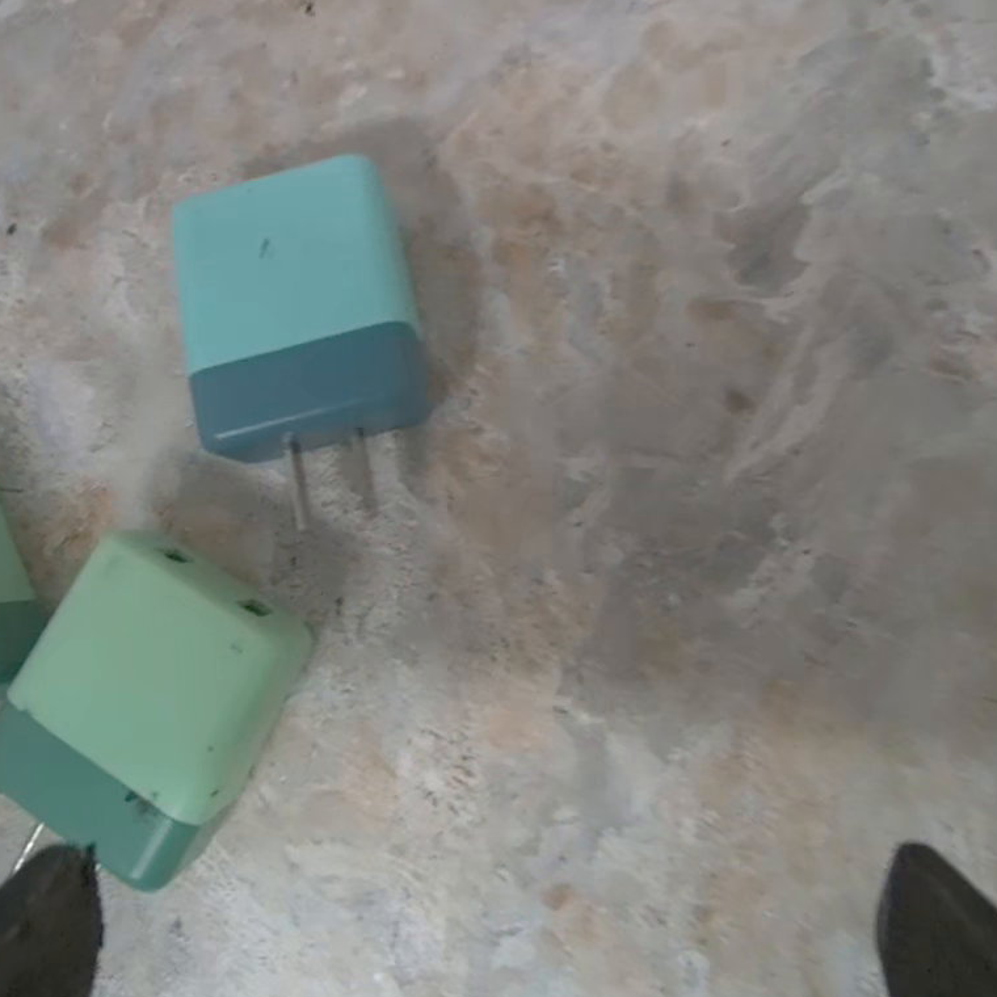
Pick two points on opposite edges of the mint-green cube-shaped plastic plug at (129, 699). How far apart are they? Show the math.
Actual size ≈ 4.3 cm
Opposite edges: (37, 644), (249, 772)
Size in the image = sqrt((249 - 37)^2 + (772 - 644)^2) = 248 px
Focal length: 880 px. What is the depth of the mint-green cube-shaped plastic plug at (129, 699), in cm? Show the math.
Depth = focal length * actual size / size in the image = 880 * 4.3 / 248 = 15.3 cm
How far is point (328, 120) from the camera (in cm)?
19.0
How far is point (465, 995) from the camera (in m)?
0.165
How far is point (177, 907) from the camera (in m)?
0.173
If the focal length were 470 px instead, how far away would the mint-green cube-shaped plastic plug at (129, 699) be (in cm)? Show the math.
Depth = focal length * actual size / size in the image = 470 * 4.3 / 248 = 8.1 cm
